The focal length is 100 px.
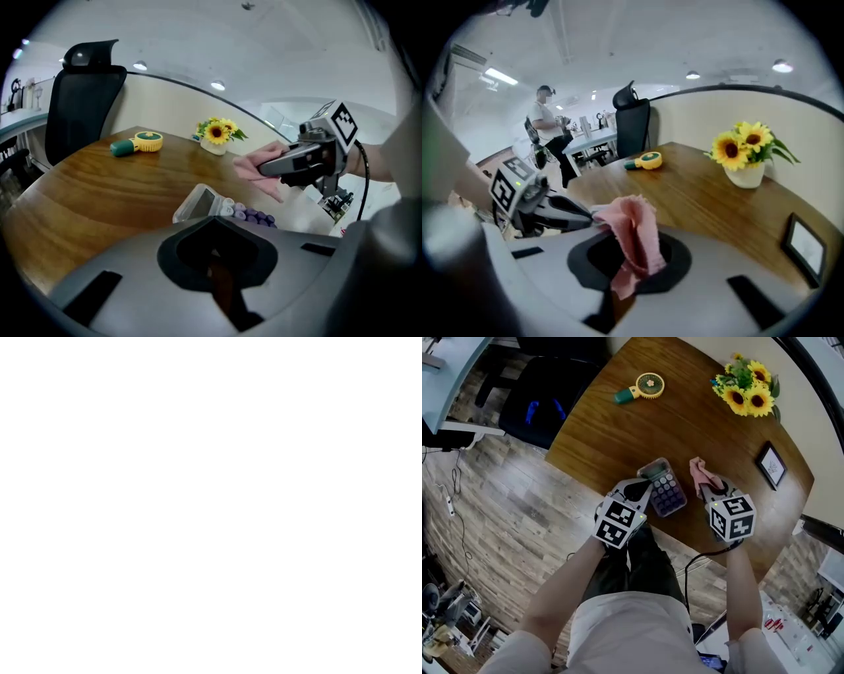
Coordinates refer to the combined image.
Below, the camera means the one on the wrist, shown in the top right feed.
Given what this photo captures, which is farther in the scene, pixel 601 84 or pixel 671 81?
pixel 671 81

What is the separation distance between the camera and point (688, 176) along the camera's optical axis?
28.6cm

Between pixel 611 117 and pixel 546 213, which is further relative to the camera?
pixel 611 117

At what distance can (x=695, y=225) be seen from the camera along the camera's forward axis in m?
0.163

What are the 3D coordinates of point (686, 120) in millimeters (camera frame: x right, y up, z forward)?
(263, 249, 438)

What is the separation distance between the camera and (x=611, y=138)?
1179 millimetres

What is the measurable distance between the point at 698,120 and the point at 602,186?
49.1 cm

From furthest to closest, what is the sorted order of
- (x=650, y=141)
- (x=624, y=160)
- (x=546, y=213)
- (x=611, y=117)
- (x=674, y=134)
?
1. (x=611, y=117)
2. (x=650, y=141)
3. (x=674, y=134)
4. (x=624, y=160)
5. (x=546, y=213)

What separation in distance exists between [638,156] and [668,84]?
491.2 cm

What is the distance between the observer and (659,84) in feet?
10.875

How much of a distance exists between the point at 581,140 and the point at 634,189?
4.593ft

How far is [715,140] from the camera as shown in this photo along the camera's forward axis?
0.210 metres

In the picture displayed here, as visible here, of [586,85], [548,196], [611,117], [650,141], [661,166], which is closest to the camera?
[548,196]

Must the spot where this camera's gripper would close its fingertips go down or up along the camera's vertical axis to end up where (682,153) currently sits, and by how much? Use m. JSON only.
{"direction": "up", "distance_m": 0.128}

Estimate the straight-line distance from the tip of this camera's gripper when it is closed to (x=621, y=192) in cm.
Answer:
18.8

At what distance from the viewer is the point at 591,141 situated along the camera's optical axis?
3.638 feet

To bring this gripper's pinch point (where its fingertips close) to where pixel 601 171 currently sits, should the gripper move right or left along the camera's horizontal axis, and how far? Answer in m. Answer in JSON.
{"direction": "left", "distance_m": 0.137}

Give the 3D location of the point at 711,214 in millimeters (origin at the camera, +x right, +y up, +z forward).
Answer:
(165, -95, 168)

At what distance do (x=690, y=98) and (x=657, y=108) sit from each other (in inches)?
10.21

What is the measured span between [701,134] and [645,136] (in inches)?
13.43

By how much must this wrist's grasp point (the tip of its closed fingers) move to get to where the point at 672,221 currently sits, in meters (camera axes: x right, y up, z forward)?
(0.086, -0.053, 0.078)

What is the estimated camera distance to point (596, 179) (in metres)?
0.384

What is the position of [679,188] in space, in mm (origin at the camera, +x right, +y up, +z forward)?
(128, -49, 258)

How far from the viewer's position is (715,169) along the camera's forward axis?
0.941 feet

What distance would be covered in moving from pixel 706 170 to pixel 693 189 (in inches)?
4.24

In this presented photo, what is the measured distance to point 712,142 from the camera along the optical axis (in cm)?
35.6

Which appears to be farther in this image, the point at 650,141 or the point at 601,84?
the point at 601,84
